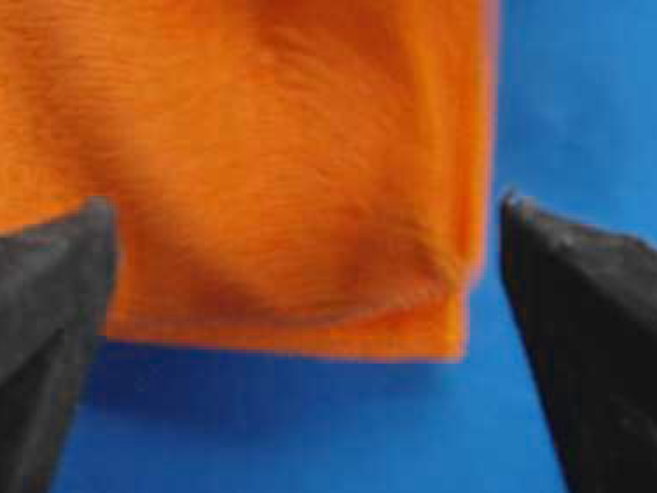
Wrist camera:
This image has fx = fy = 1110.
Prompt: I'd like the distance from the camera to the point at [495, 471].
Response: about 217 millimeters

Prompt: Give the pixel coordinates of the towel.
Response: [180, 37]

